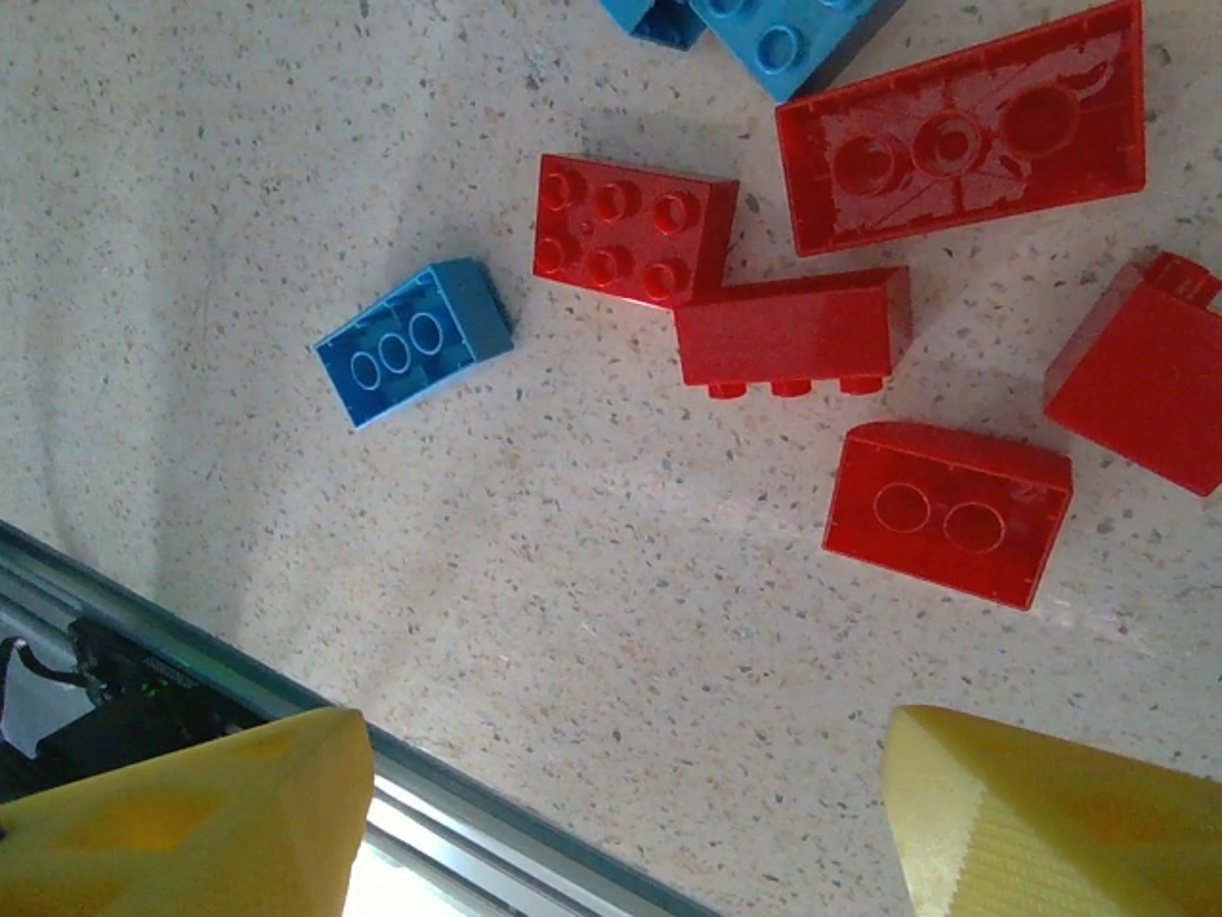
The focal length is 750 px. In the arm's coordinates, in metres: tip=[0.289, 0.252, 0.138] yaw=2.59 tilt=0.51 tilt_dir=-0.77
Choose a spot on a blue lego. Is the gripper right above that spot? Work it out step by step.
Blue lego: at (413, 339)
Spot straight below the gripper: (829, 476)
Error right in the image ≈ -0.129 m
Error up in the image ≈ 0.023 m
Image right, in the arm's axes = (cos(yaw), sin(yaw)) = (cos(2.59), sin(2.59)) = (-0.852, 0.524)
Image up, in the arm's axes = (-sin(yaw), cos(yaw)) = (-0.524, -0.852)
Move = error right · image right + error up · image up = -0.129 · (-0.852, 0.524) + 0.023 · (-0.524, -0.852) = (0.098, -0.087) m
Goal = tip + move = (0.289, 0.252) + (0.098, -0.087) = (0.387, 0.165) m
Distance to move = √(0.098² + (-0.087)²) = 0.131 m
Lined up (within 0.02 m)? 0.131 ≥ 0.02, so no
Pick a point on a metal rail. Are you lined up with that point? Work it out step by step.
Metal rail: at (230, 669)
Spot straight below the gripper: (829, 476)
Error right in the image ≈ -0.322 m
Error up in the image ≈ -0.181 m
Image right, in the arm's axes = (cos(yaw), sin(yaw)) = (cos(2.59), sin(2.59)) = (-0.852, 0.524)
Image up, in the arm's axes = (-sin(yaw), cos(yaw)) = (-0.524, -0.852)
Move = error right · image right + error up · image up = -0.322 · (-0.852, 0.524) + (-0.181) · (-0.524, -0.852) = (0.369, -0.015) m
Goal = tip + move = (0.289, 0.252) + (0.369, -0.015) = (0.658, 0.237) m
Distance to move = √(0.369² + (-0.015)²) = 0.369 m
Lined up (within 0.02 m)? 0.369 ≥ 0.02, so no
